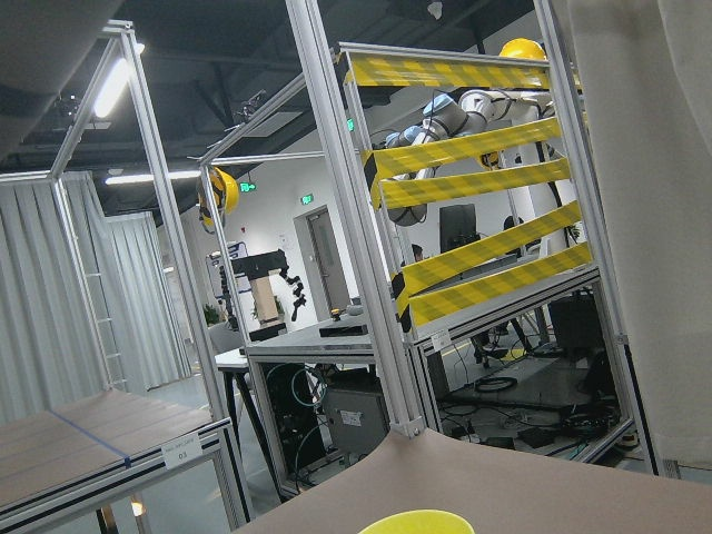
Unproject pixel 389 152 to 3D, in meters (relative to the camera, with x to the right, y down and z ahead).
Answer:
(0.107, -0.367, 1.631)

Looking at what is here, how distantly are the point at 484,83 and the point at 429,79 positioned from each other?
326 mm

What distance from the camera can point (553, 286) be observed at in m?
2.04

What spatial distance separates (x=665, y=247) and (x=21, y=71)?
1030 millimetres

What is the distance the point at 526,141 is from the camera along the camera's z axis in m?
2.12

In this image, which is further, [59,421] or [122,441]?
[59,421]

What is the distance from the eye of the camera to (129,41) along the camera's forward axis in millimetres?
1216

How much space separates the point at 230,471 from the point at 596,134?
1.05 meters

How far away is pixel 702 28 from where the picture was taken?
0.81m

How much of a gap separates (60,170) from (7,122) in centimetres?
205.4

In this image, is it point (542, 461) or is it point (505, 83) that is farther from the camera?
point (505, 83)

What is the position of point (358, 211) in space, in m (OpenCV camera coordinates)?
(0.004, -0.075, 0.675)

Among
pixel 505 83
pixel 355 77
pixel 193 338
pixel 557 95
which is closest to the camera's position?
pixel 557 95

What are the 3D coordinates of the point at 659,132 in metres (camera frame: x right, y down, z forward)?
(0.561, -0.252, 0.953)

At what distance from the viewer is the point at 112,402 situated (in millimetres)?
1823

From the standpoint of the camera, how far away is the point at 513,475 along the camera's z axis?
54.5 centimetres

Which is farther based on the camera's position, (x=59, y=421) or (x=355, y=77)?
(x=59, y=421)

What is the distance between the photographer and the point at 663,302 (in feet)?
3.17

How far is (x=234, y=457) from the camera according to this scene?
3.881 ft

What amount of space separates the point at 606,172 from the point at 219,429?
3.213 ft

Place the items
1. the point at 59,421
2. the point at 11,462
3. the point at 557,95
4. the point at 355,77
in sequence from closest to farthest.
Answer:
1. the point at 557,95
2. the point at 11,462
3. the point at 355,77
4. the point at 59,421

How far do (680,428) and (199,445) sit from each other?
0.97 meters

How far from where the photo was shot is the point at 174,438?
1110mm
